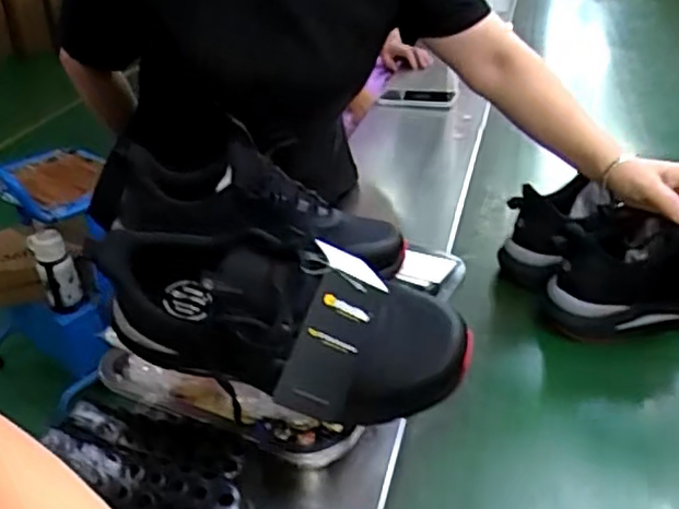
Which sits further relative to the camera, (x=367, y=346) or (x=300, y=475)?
(x=300, y=475)

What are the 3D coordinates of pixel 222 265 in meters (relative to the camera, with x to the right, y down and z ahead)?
(-0.083, 0.008, 0.498)

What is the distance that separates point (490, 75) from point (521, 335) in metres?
0.319

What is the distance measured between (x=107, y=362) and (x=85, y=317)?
1017 millimetres

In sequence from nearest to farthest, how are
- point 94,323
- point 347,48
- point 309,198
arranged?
1. point 309,198
2. point 347,48
3. point 94,323

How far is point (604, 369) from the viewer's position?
29.60 inches

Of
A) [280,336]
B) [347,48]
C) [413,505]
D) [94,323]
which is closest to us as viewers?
[280,336]

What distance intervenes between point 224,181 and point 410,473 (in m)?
0.312

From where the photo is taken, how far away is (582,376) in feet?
2.465

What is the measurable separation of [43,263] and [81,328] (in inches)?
6.71

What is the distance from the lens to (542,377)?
75.9cm

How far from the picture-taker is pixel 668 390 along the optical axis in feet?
2.359

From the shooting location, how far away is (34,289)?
1.606 m

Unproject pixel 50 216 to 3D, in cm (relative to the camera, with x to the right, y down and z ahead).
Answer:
(-61.0, -8.0, 147.3)

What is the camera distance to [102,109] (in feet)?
3.231

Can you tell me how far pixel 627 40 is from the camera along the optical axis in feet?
6.042

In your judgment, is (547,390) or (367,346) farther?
(547,390)

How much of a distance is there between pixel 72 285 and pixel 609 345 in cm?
120.6

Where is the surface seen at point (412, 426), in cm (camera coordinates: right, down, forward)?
(6.7, 15.8, 63.8)

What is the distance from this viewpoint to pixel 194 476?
0.453m

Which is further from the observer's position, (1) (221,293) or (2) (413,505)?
(2) (413,505)

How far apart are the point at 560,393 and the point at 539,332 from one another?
0.264 feet

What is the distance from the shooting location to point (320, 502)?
0.604 meters
